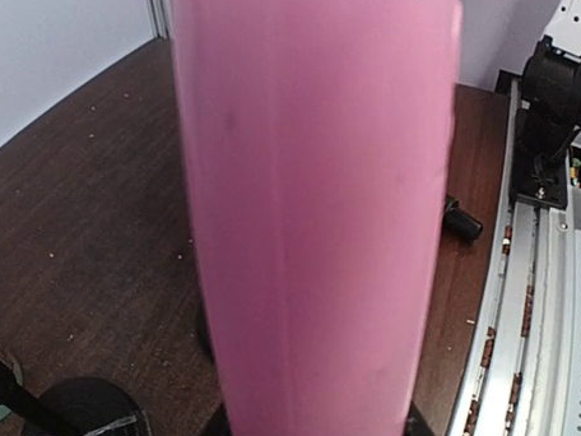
the metal rail at [530, 302] distance from viewpoint: 34.3 centimeters
the point at [511, 131] distance from lens: 51.7 centimeters
camera range to the point at [121, 222]: 44.3 centimeters
measured depth of the point at [102, 100]: 64.8 centimeters
additional distance the point at [135, 168] beyond the point at [483, 245]: 12.0 centimeters
